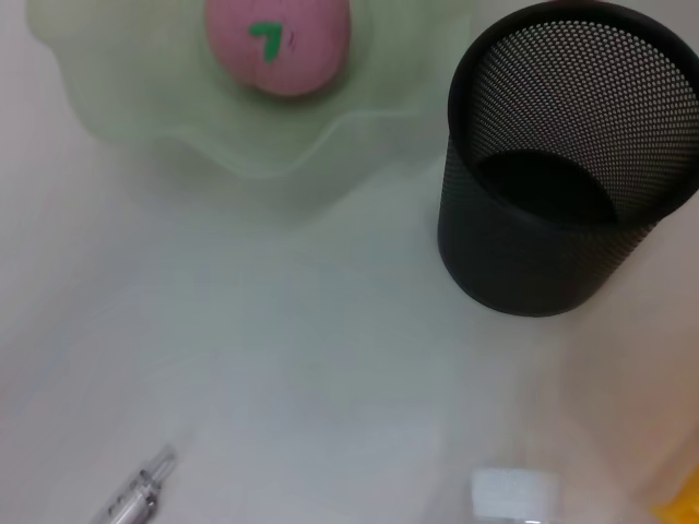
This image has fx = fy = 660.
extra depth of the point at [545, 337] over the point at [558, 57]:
0.047 m.
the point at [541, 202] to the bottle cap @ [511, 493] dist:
0.127 m.
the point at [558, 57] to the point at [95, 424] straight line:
0.237 m.
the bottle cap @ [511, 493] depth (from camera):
0.264 m.
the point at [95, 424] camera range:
0.285 m.
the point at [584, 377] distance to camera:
0.279 m.
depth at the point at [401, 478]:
0.269 m.
